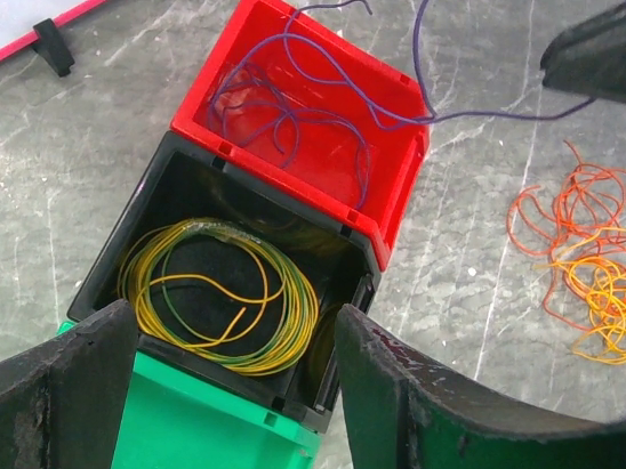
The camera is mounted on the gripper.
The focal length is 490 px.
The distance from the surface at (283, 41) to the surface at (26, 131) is 19cm.
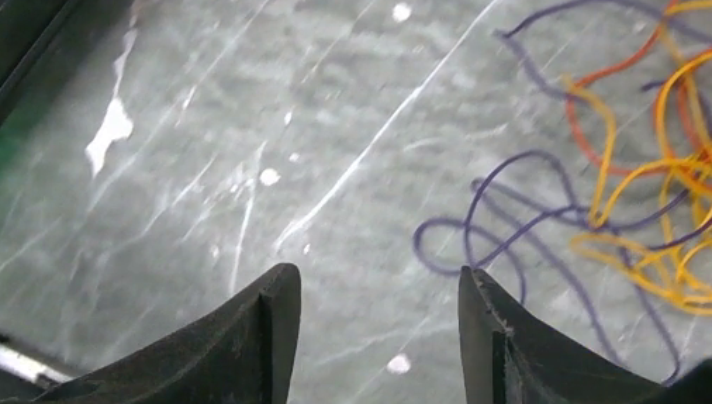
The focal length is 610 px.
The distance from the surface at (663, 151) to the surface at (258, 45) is 18cm.
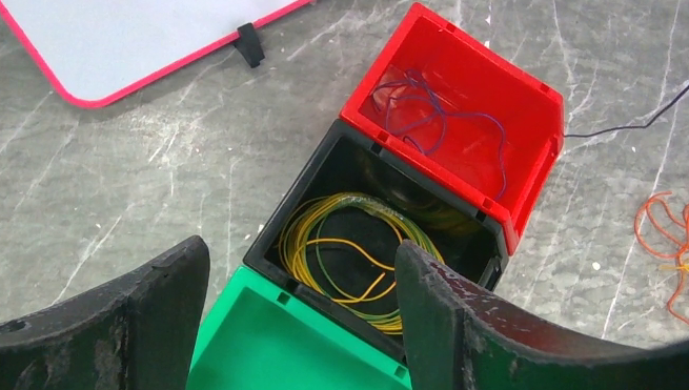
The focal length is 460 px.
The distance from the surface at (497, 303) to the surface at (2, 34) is 44cm.
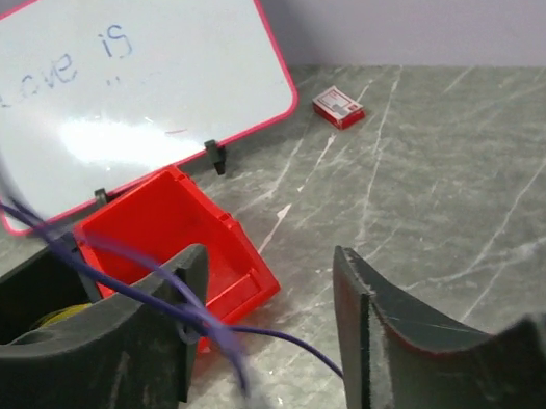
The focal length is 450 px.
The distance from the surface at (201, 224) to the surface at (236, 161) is 12cm.
